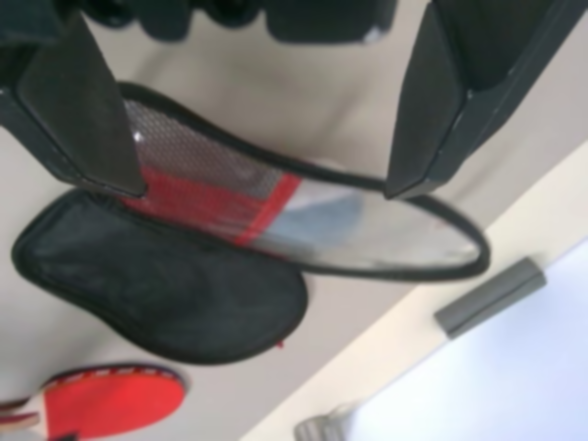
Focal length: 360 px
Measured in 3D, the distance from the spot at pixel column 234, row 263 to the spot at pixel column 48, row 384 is 25.2 centimeters.
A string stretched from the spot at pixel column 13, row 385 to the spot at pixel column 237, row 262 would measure 27.1 centimeters.
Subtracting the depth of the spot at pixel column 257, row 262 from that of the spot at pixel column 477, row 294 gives 21.9 centimeters.
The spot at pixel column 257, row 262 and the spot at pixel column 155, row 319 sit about 11.9 centimeters from each other.
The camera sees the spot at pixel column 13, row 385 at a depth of 36.5 centimeters.
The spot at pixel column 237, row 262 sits 33.2 centimeters from the camera.
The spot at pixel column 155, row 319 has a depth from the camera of 35.4 centimeters.
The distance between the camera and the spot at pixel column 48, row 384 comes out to 37.9 centimeters.
